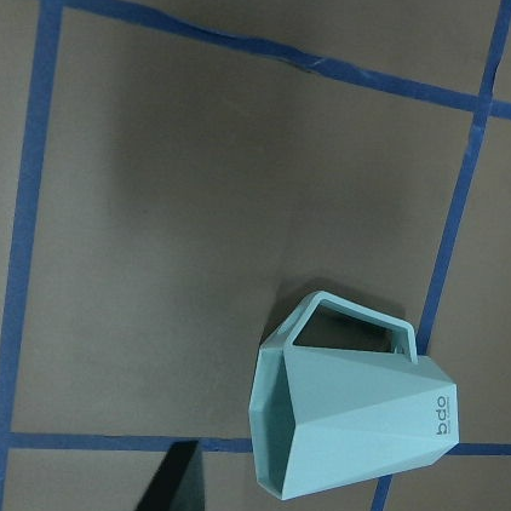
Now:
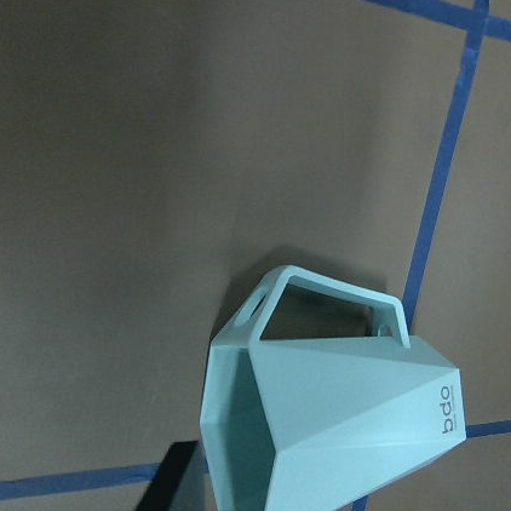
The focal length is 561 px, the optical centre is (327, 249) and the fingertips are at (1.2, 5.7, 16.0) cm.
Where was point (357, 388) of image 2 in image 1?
[365, 387]
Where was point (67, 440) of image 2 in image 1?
[151, 411]
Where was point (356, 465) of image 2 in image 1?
[360, 448]
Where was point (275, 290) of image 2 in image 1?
[308, 308]
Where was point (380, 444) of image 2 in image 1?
[381, 434]
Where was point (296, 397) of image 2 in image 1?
[314, 389]
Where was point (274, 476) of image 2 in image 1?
[293, 443]
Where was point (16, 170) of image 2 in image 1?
[132, 210]
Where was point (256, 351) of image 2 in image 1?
[288, 352]
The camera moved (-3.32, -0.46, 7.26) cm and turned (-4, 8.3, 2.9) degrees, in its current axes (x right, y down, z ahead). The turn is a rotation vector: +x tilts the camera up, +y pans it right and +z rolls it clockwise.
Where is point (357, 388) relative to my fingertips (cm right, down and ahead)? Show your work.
In image 1: (365, 387)
Lens distortion: small
Corrected for the turn = (365, 387) rotated by (4, -8.3, -2.9) degrees = (289, 346)
Parallax in x = 289 - 357 = -68 px
Pixels from centre = 289 - 327 = -38 px
Depth = (focal length × move right - pixels from centre × move ahead) / parallax = (561 × (-3.32) - (-38) × 7.26) / (-68) = (-1862.52 - (-275.88)) / (-68) = -1586.64 / (-68) = 23.3 cm
Right of the camera = (x - centre x) × depth / focal length = (357 - 327) × 23.3 / 561 = 1.2 cm
Down from the camera = (y - centre y) × depth / focal length = (388 - 249) × 23.3 / 561 = 5.8 cm
Offset = (right, down, depth) - fingertips = (1.2, 5.8, 23.3) - (1.2, 5.7, 16.0) = (0.0, 0.1, 7.3) cm
Is that point where the fingertips would close? no
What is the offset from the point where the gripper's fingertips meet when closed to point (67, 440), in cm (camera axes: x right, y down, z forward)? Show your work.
In image 1: (151, 411)
Lens distortion: small
Corrected for the turn = (151, 411) rotated by (4, -8.3, -2.9) degrees = (69, 388)
Parallax in y = 388 - 440 = -52 px
Pixels from centre = 388 - 249 = 139 px
Depth = (focal length × move down - pixels from centre × move ahead) / parallax = (561 × (-0.46) - 139 × 7.26) / (-52) = (-258.06 - 1009.14) / (-52) = -1267.2 / (-52) = 24.4 cm
Right of the camera = (x - centre x) × depth / focal length = (67 - 327) × 24.4 / 561 = -11.3 cm
Down from the camera = (y - centre y) × depth / focal length = (440 - 249) × 24.4 / 561 = 8.3 cm
Offset = (right, down, depth) - fingertips = (-11.3, 8.3, 24.4) - (1.2, 5.7, 16.0) = (-12.5, 2.6, 8.4) cm
Is that point where the fingertips would close? no
